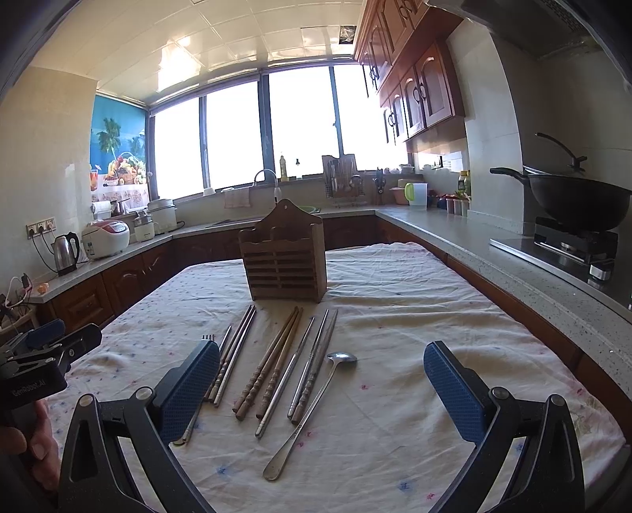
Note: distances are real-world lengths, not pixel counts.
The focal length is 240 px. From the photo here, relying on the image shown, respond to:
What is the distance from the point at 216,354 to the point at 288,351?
0.207 metres

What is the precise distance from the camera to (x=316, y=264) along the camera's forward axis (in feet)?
1.361

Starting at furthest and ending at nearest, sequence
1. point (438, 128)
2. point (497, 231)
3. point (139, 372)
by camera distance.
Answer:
1. point (438, 128)
2. point (497, 231)
3. point (139, 372)

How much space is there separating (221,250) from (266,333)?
4.411ft

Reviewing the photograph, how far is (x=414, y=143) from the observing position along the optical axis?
147.8 centimetres

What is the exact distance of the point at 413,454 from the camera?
140 mm

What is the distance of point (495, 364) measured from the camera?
20.8cm

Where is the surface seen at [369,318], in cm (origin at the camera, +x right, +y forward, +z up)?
(7.2, 35.6, -7.1)

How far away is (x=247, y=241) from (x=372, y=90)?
181.5 cm

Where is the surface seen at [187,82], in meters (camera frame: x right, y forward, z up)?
(-1.348, 1.602, 1.898)

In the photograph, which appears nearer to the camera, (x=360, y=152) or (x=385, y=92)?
(x=385, y=92)

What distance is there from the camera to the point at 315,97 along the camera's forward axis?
1.836 metres

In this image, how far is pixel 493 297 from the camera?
1.181 ft

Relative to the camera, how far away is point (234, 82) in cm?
172.3

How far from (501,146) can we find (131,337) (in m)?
1.127

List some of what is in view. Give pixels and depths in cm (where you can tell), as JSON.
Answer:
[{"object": "stove", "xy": [570, 242]}, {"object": "cloth-covered table", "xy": [415, 316], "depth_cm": 34.2}, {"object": "long metal spoon", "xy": [312, 403], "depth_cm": 21.0}, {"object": "slatted wooden utensil holder", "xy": [285, 263], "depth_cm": 42.3}]

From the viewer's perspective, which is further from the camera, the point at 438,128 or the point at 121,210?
the point at 121,210

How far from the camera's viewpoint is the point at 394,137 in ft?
5.159
